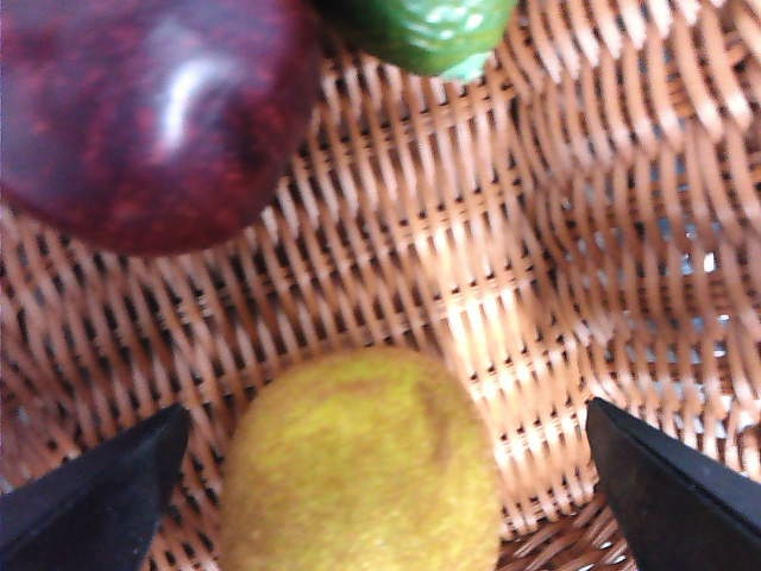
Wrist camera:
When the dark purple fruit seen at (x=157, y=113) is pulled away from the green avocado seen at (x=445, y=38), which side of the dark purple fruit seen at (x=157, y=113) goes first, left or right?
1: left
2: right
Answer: 1
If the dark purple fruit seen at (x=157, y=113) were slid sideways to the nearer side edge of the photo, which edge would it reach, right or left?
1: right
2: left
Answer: 2
